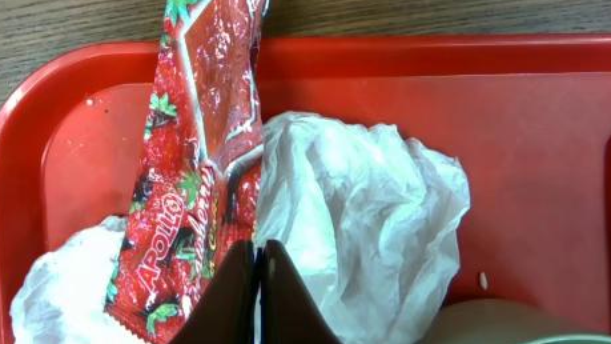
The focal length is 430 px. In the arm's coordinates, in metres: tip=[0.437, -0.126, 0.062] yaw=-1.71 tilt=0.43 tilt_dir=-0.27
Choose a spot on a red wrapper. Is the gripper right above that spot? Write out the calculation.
Red wrapper: at (191, 216)
Spot straight below the gripper: (251, 222)
Error right in the image ≈ -0.018 m
Error up in the image ≈ 0.000 m
Image right, in the arm's axes = (cos(yaw), sin(yaw)) = (cos(-1.71), sin(-1.71)) = (-0.139, -0.990)
Image up, in the arm's axes = (-sin(yaw), cos(yaw)) = (0.990, -0.139)
Move = error right × image right + error up × image up = -0.018 × (-0.139, -0.990) + 0.000 × (0.990, -0.139) = (0.003, 0.018) m
Target = tip + move = (0.437, -0.126) + (0.003, 0.018) = (0.440, -0.108) m
Distance to move = √(0.003² + 0.018²) = 0.018 m
Lined up (within 0.02 m)? 0.018 < 0.02, so yes
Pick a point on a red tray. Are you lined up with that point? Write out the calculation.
Red tray: at (531, 106)
Spot straight below the gripper: (251, 222)
Error right in the image ≈ 0.112 m
Error up in the image ≈ 0.035 m
Image right, in the arm's axes = (cos(yaw), sin(yaw)) = (cos(-1.71), sin(-1.71)) = (-0.139, -0.990)
Image up, in the arm's axes = (-sin(yaw), cos(yaw)) = (0.990, -0.139)
Move = error right × image right + error up × image up = 0.112 × (-0.139, -0.990) + 0.035 × (0.990, -0.139) = (0.019, -0.116) m
Target = tip + move = (0.437, -0.126) + (0.019, -0.116) = (0.456, -0.242) m
Distance to move = √(0.019² + (-0.116)²) = 0.118 m
Lined up (within 0.02 m)? 0.118 ≥ 0.02, so no
